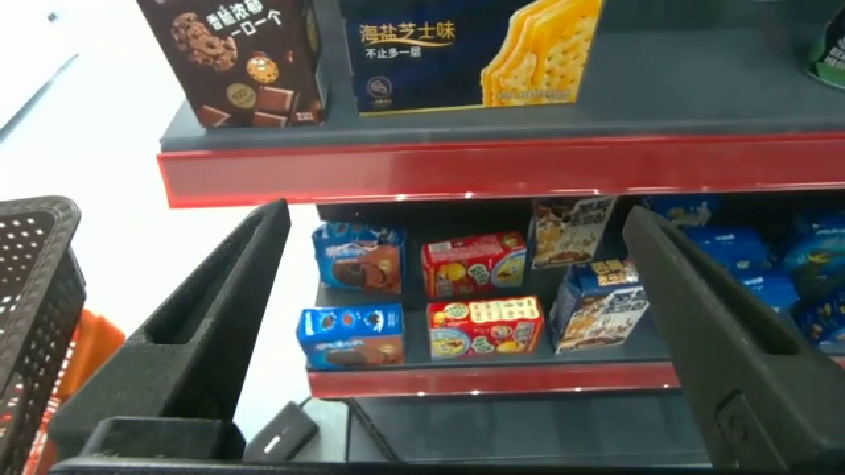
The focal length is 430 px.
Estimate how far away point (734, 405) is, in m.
0.081
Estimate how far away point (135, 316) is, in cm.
126.7
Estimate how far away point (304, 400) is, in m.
1.038
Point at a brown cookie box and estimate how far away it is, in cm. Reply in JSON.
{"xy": [239, 44], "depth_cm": 25.0}
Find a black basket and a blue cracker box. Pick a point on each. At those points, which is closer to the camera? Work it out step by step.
Black basket: at (42, 284), depth ≈ 29.0 cm
Blue cracker box: at (347, 335), depth ≈ 53.6 cm
Comparison: 29.0 < 53.6
Closer to the camera: black basket
